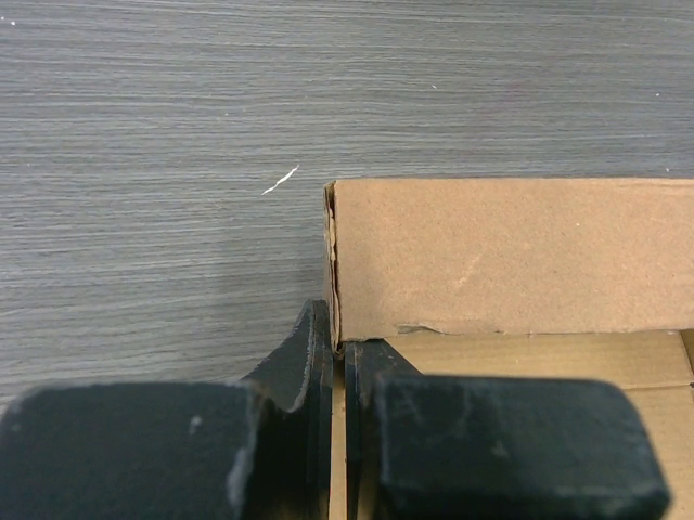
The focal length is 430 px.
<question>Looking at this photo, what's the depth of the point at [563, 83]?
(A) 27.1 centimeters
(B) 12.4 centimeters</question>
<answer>A</answer>
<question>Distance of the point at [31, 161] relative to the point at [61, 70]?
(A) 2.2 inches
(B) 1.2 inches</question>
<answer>A</answer>
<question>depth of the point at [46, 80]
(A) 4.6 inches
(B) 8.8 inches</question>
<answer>B</answer>
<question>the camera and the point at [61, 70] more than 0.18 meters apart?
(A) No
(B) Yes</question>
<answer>B</answer>
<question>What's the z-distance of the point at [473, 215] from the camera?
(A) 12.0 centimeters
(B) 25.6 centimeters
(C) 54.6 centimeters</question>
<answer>A</answer>
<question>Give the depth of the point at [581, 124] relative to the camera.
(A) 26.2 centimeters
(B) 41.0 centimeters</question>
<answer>A</answer>
